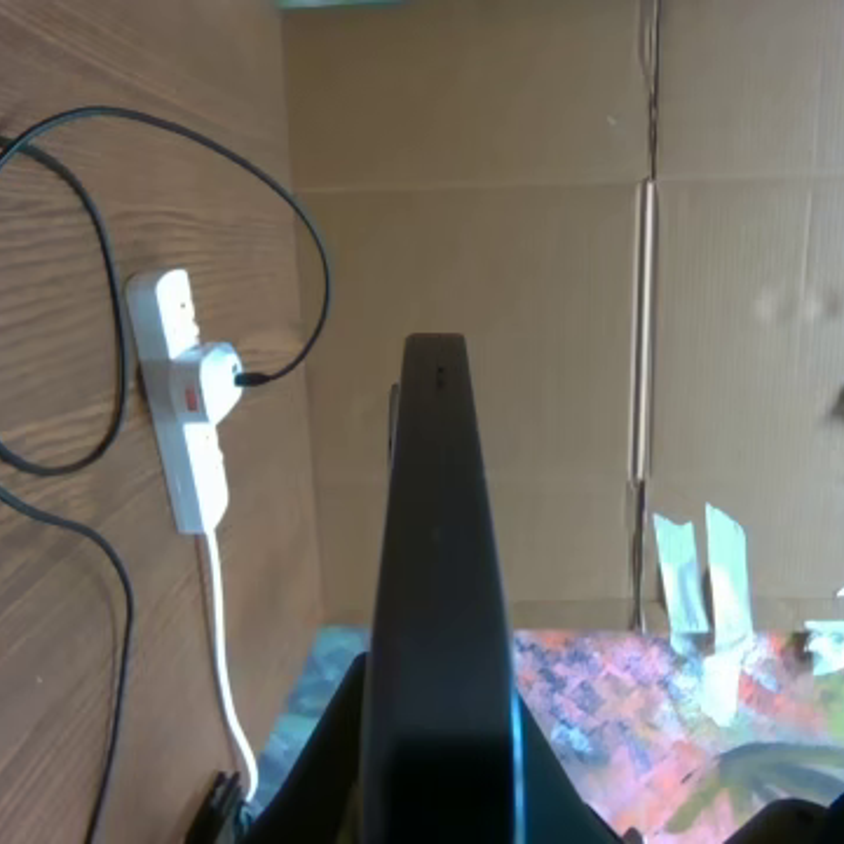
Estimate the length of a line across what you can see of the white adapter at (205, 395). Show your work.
Real span ≈ 6.5 cm
Opposite edges: (152, 408), (241, 388)
Span in the image = √((241 - 152)² + (408 - 388)²) = 91 px
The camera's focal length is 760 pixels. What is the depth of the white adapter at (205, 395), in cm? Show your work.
Distance from the camera = focal length × real span / span in the image = 760 × 6.5 / 91 = 54.3 cm
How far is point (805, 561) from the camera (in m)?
1.026
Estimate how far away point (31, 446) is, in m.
0.418
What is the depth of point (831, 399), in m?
0.962
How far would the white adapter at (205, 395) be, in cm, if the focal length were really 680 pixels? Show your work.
Distance from the camera = focal length × real span / span in the image = 680 × 6.5 / 91 = 48.6 cm
